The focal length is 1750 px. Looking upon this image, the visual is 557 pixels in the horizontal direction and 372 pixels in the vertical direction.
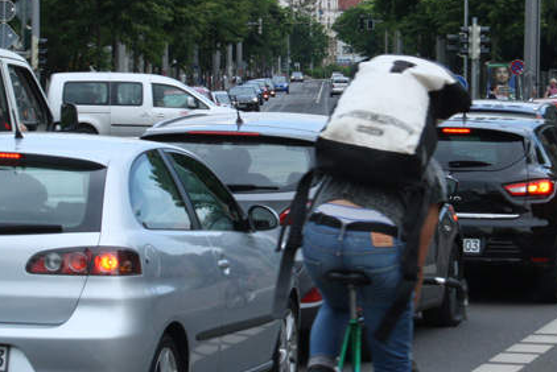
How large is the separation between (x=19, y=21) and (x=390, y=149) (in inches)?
2513

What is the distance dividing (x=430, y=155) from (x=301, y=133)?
5.39m

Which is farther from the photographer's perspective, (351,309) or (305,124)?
(305,124)

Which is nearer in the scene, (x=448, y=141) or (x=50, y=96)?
(x=448, y=141)

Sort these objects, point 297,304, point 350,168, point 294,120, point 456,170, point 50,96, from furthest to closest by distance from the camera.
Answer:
point 50,96
point 456,170
point 294,120
point 297,304
point 350,168

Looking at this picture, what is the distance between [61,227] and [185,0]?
210ft

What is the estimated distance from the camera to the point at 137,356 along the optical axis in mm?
7456

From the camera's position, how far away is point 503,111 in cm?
1850

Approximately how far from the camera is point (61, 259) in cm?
748

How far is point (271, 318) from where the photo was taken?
9125 millimetres

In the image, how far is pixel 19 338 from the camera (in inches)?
290

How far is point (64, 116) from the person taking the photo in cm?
1506

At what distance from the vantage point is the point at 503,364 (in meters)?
11.2

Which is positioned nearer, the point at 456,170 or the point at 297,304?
the point at 297,304

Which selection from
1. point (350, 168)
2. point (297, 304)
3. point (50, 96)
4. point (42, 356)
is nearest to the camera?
point (350, 168)

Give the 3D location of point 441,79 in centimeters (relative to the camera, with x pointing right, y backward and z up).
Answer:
(55, -594, 36)

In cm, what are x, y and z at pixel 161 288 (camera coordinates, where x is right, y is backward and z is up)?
(-52, -772, -45)

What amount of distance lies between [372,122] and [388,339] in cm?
74

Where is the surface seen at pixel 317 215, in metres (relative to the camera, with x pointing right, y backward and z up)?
(0.13, -5.83, -0.10)

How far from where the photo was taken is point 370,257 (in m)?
5.73

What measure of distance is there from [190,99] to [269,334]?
26869 millimetres

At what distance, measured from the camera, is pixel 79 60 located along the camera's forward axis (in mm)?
68203

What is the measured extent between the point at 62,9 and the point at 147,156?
178ft
